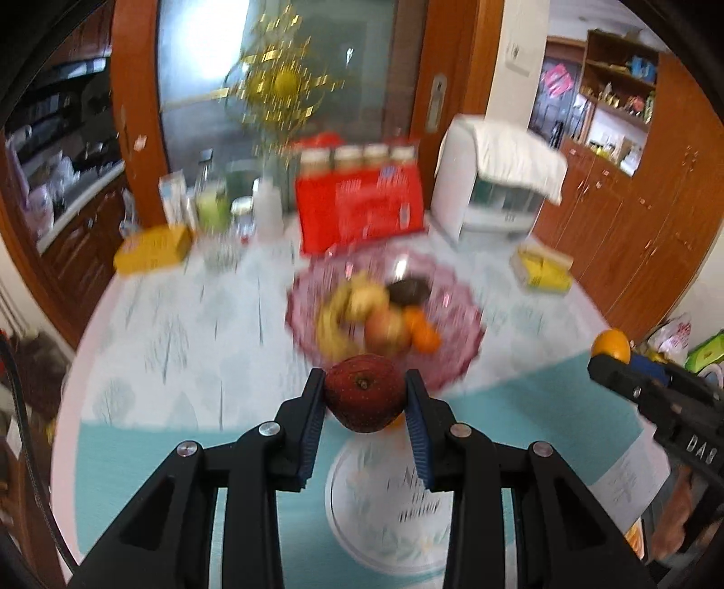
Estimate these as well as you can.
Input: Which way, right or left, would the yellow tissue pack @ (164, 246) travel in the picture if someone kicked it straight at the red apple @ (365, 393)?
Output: Right.
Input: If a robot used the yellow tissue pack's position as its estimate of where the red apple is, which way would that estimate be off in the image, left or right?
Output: Left.
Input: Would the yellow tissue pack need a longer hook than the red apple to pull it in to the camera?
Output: Yes.
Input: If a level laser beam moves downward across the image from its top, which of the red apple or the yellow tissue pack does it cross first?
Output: The yellow tissue pack.
